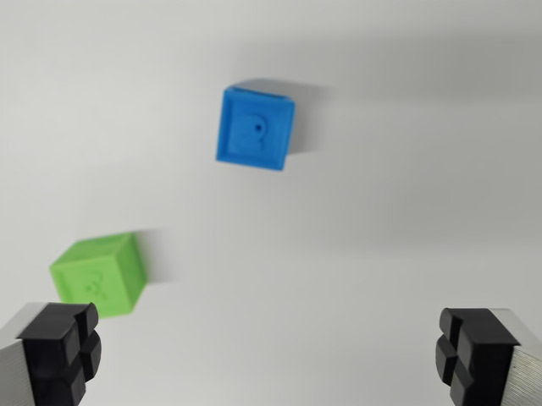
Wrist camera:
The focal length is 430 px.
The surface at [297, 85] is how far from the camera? Roughly 14.4in.
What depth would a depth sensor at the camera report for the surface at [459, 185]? Roughly 15.6in.
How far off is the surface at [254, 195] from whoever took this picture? Roughly 15.5in.
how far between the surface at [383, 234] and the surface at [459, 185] Roughly 3.2in.
